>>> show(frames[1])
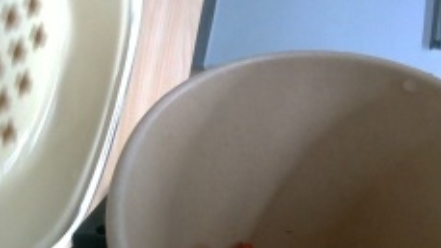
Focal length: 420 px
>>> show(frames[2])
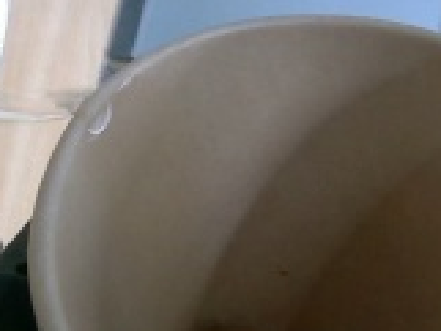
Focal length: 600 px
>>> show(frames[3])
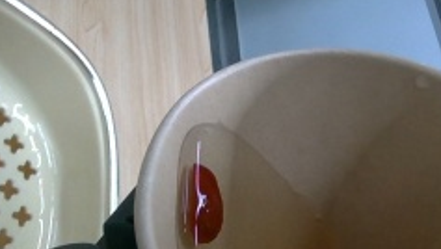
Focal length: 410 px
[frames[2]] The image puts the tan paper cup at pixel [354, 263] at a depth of 13.5 cm.
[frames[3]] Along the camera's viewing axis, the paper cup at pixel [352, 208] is 11.9 cm out.
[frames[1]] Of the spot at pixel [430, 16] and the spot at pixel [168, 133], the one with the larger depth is the spot at pixel [430, 16].
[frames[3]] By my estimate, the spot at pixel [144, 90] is 41.1 cm from the camera.
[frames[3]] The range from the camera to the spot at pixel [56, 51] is 17.3 cm.
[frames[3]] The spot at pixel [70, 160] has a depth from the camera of 17.7 cm.
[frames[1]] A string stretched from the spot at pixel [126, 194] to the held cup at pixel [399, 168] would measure 6.7 cm.
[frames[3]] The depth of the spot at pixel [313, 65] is 9.5 cm.
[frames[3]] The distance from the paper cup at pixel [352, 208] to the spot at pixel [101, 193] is 10.0 cm.
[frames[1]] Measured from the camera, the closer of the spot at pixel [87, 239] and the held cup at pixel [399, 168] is the spot at pixel [87, 239].
